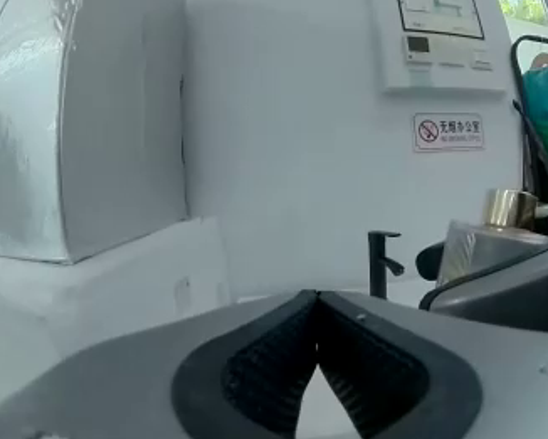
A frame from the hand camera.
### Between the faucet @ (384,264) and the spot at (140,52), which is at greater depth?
The faucet @ (384,264).

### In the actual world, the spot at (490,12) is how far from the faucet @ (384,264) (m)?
0.903 meters.

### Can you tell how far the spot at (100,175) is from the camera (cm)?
32.4 centimeters.

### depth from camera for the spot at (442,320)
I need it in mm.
74 millimeters.

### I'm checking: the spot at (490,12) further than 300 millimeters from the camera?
Yep.

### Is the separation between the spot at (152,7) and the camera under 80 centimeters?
Yep.

